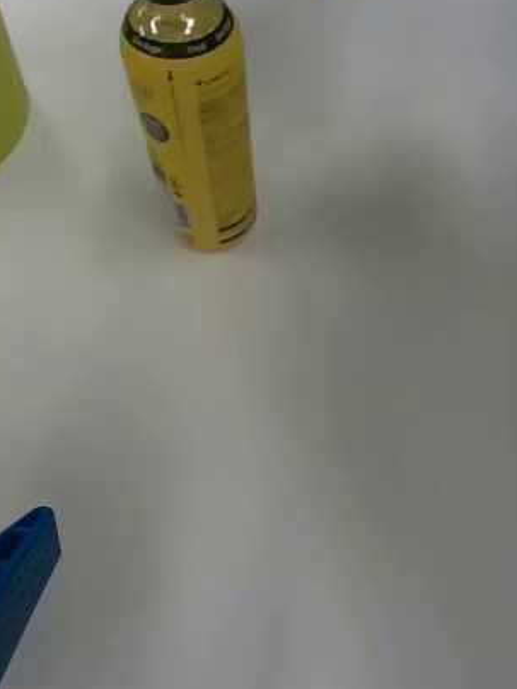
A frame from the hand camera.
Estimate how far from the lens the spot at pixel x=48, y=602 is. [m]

Looks like 0.365 m.

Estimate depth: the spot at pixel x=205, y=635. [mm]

Estimated at 348 mm.

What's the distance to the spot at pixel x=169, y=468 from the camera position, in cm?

It's roughly 38.7 cm from the lens.

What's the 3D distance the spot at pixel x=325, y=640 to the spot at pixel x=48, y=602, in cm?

approx 14.8 cm

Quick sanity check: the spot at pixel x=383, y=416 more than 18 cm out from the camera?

Yes.

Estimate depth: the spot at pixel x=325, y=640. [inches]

It's 13.4 in away.

